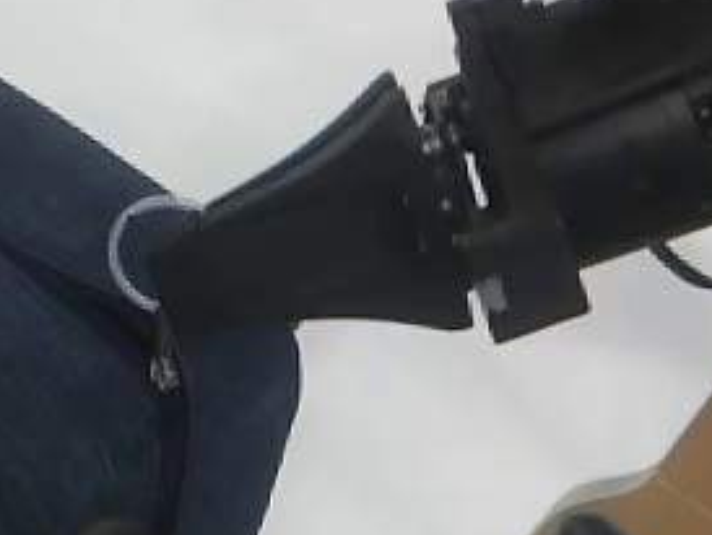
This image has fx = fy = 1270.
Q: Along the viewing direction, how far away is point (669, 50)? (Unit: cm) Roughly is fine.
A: Maybe 30 centimeters.
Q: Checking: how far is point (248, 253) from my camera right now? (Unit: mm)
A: 313 millimeters from the camera.
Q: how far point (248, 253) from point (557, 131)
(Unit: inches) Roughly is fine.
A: About 3 inches.
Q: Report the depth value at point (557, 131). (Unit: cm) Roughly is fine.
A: Estimated at 30 centimeters.
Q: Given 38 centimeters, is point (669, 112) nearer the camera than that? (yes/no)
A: Yes.
